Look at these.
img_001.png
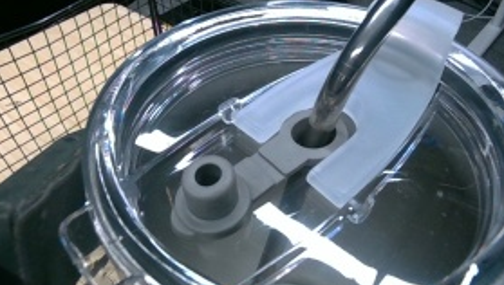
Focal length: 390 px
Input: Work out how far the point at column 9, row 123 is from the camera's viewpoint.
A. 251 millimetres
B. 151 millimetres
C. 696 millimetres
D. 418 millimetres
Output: D.
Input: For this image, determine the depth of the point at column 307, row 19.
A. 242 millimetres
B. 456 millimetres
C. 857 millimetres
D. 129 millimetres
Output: D.
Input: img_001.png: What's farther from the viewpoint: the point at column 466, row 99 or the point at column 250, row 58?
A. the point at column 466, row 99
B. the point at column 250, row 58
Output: B.
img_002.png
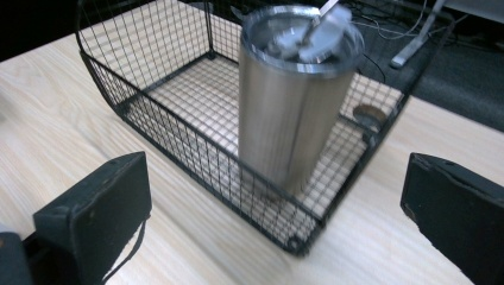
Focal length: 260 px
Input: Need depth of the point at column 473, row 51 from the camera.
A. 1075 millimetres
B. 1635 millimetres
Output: B.
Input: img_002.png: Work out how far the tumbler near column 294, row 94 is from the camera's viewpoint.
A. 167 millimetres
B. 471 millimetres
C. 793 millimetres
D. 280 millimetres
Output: A.
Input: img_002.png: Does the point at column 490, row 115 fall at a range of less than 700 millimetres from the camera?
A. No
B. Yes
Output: A.
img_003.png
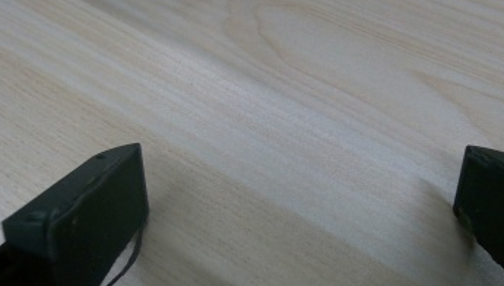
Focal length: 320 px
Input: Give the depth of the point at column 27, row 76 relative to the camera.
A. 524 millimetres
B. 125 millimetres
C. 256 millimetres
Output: B.
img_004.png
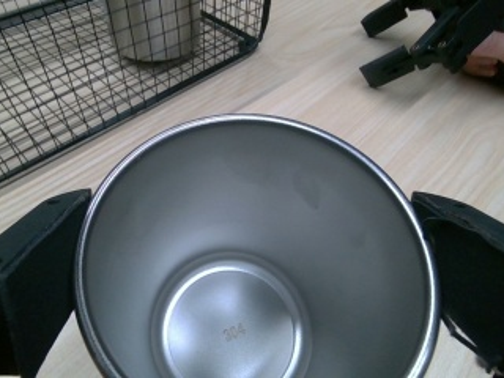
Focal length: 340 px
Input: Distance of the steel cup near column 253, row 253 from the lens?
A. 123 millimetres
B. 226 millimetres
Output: A.
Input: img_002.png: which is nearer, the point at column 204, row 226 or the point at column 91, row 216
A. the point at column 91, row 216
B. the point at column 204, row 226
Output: A.
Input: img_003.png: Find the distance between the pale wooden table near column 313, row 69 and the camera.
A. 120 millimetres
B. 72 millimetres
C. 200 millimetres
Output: A.
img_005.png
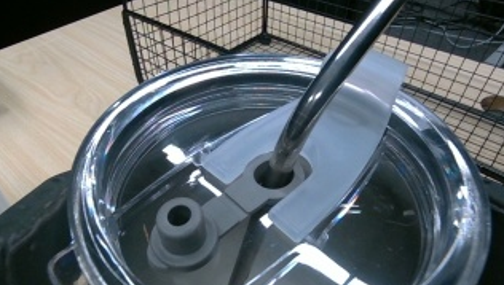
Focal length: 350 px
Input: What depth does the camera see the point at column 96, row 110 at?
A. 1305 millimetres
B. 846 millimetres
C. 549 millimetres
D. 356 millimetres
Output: D.
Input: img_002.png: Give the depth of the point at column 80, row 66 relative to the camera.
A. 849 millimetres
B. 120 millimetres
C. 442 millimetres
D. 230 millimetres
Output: C.
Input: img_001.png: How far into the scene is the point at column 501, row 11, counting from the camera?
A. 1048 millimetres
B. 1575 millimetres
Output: B.
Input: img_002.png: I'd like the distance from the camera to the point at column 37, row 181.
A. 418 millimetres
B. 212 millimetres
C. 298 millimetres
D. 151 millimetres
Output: C.
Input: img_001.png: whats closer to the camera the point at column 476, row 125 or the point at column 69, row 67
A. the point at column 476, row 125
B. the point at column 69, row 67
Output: A.
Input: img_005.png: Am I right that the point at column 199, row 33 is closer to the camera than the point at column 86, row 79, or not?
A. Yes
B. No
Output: B.
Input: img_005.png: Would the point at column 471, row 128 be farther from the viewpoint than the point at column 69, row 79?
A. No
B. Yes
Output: A.
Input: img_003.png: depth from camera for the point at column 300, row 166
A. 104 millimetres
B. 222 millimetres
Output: A.
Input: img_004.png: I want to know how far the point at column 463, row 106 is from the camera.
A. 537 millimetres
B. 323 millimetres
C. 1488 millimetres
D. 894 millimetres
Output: B.
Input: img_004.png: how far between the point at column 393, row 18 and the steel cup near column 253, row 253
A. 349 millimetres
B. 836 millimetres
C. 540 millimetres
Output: A.
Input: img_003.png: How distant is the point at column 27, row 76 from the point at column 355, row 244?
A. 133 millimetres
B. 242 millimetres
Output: A.
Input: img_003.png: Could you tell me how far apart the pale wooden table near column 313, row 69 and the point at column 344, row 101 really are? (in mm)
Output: 18 millimetres
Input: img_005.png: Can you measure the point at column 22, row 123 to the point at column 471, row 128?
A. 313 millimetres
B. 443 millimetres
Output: B.
